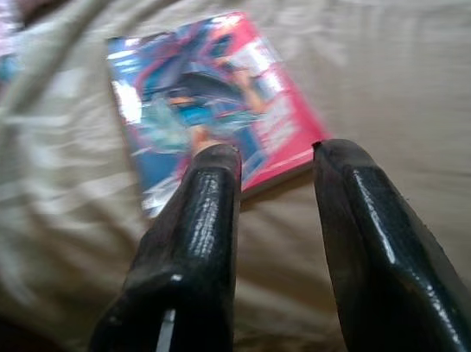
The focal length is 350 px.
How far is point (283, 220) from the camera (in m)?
0.260
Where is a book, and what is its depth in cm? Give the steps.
Location: (200, 84)
Edge pixels: (125, 129), (298, 90)
Span in the image = √((298 - 125)² + (129 - 90)²) = 177 px
Real span ≈ 15.0 cm
Distance from the camera = focal length · real span / span in the image = 350 · 15.0 / 177 = 29.7 cm
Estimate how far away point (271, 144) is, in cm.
27.6
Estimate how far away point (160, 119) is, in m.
0.294
